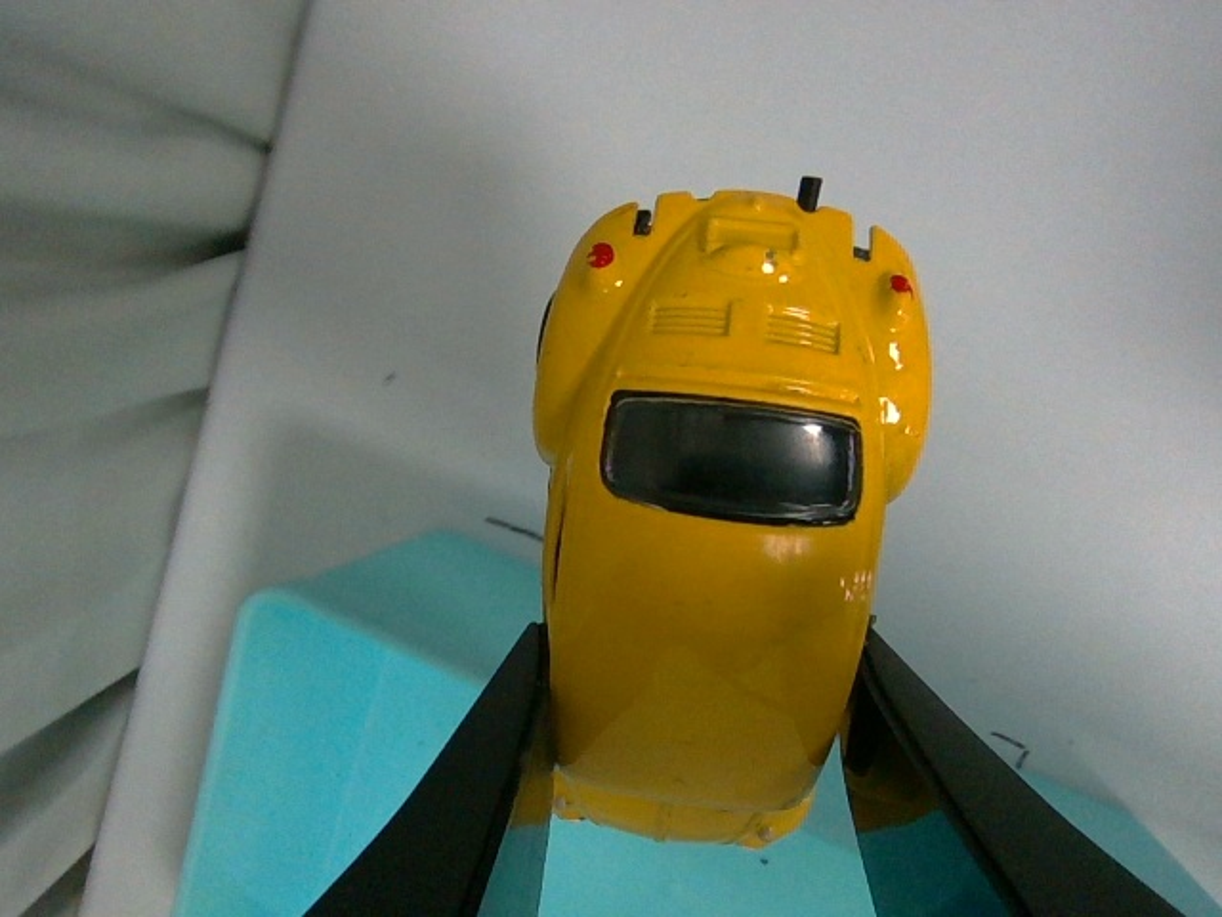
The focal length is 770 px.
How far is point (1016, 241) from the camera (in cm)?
25.3
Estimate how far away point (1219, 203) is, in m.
0.242
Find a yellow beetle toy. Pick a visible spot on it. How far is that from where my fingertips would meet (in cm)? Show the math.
Where the fingertips would meet: pixel (677, 630), depth ≈ 10.2 cm
Yellow beetle toy: pixel (724, 516), depth ≈ 7.8 cm
Forward = object depth - fingertip depth = 7.8 - 10.2 = -2.4 cm
Right of the fingertips ≈ 0.3 cm
Down from the fingertips ≈ -1.7 cm
Total distance = sqrt(forward^2 + right^2 + down^2) = sqrt((-2.4)^2 + 0.3^2 + (-1.7)^2) = 3.0 cm
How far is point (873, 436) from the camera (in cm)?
7.9
